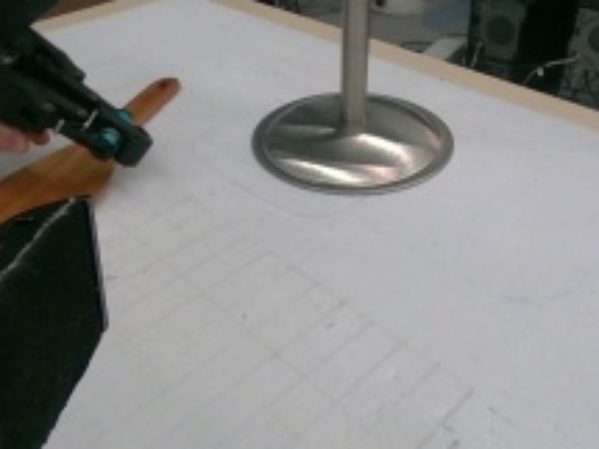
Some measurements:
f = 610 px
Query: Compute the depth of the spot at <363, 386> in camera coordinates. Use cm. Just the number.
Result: 27.7
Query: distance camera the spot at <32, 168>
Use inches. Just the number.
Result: 16.4
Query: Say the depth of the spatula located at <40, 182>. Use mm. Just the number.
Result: 404
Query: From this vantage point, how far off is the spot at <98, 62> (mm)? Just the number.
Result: 593
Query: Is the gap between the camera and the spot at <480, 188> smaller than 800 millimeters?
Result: yep
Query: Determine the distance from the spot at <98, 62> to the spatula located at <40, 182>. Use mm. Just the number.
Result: 232
